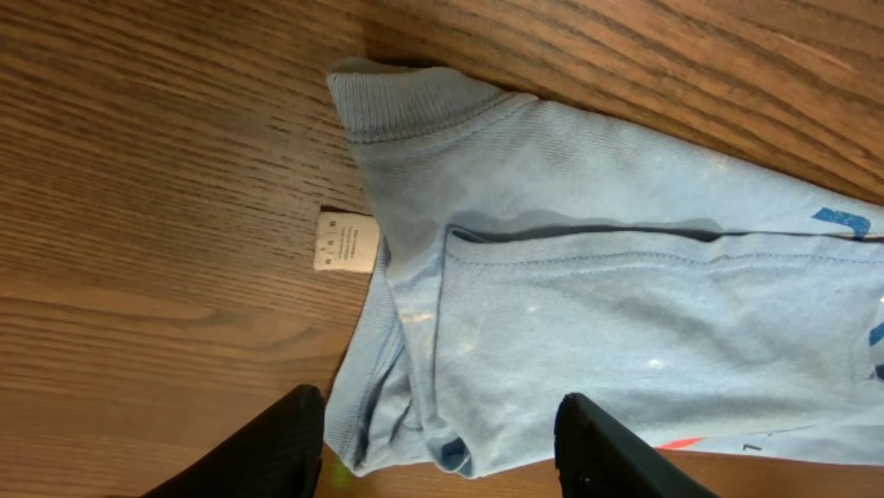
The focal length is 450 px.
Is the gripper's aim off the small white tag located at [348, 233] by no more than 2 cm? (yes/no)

no

